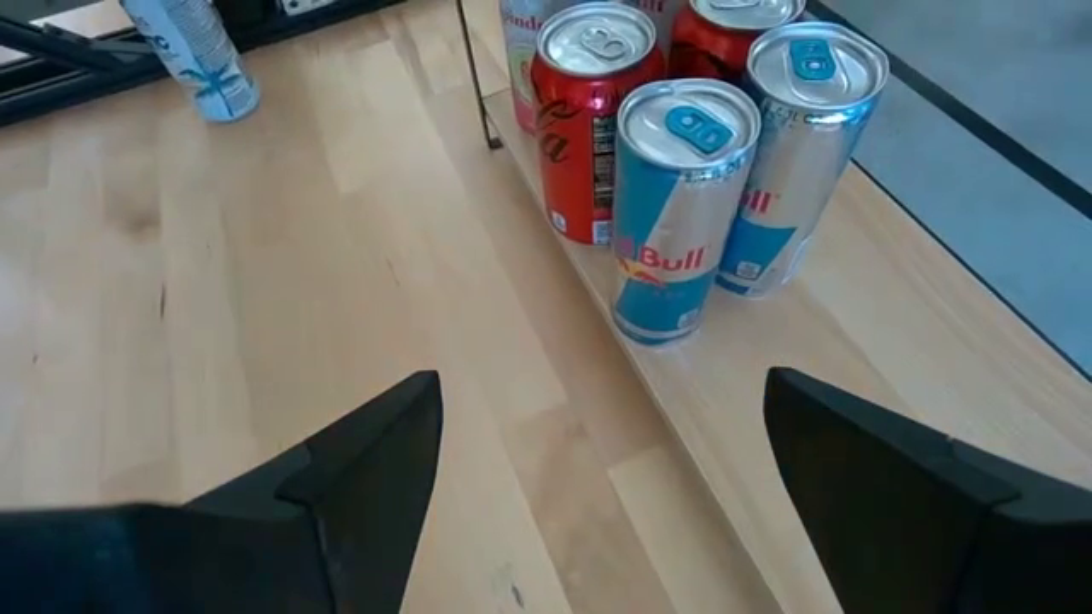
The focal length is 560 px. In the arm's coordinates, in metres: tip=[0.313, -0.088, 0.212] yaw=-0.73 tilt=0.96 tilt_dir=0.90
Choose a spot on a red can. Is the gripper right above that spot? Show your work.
Red can: at (598, 57)
Going straight down, the gripper lands at: (602, 579)
Error right in the image ≈ 0.009 m
Error up in the image ≈ 0.186 m
Image right, in the arm's axes = (cos(yaw), sin(yaw)) = (cos(-0.73), sin(-0.73)) = (0.745, -0.667)
Image up, in the arm's axes = (-sin(yaw), cos(yaw)) = (0.667, 0.745)
Move = error right × image right + error up × image up = 0.009 × (0.745, -0.667) + 0.186 × (0.667, 0.745) = (0.131, 0.133) m
Goal = tip + move = (0.313, -0.088) + (0.131, 0.133) = (0.444, 0.045) m
Length of the move = √(0.131² + 0.133²) = 0.187 m
Lined up (within 0.02 m)? 0.187 ≥ 0.02, so no
